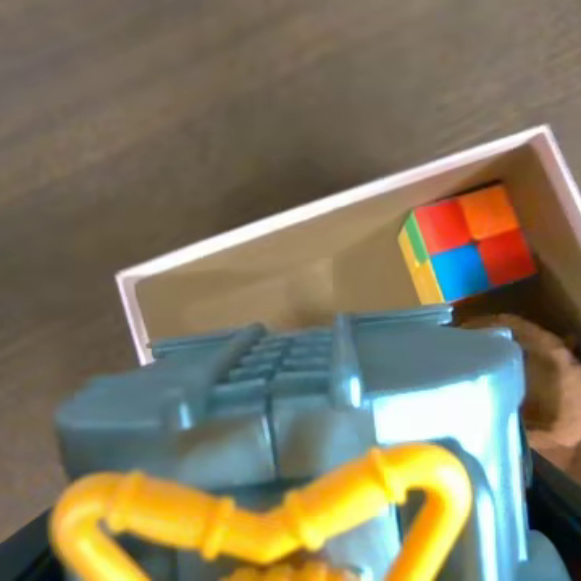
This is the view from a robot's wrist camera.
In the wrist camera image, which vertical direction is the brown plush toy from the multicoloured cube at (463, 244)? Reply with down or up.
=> Down.
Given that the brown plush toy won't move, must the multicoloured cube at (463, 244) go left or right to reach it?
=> Right.
